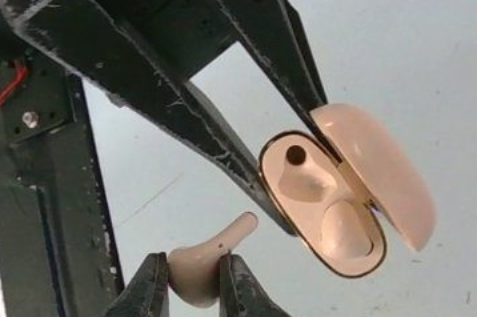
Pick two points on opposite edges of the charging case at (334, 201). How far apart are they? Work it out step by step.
Real size ≈ 4.1 cm
Edge pixels: (295, 229), (404, 153)
Apparent size = √((404 − 295)² + (229 − 153)²) = 133 px
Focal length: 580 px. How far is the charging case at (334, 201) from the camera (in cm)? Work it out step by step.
Depth = focal length × real size / apparent size = 580 × 4.1 / 133 = 17.9 cm
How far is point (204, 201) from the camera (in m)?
0.437
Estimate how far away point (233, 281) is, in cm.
11.8
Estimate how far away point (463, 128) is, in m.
0.363
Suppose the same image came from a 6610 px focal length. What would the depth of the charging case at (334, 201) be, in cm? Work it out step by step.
Depth = focal length × real size / apparent size = 6610 × 4.1 / 133 = 203.8 cm
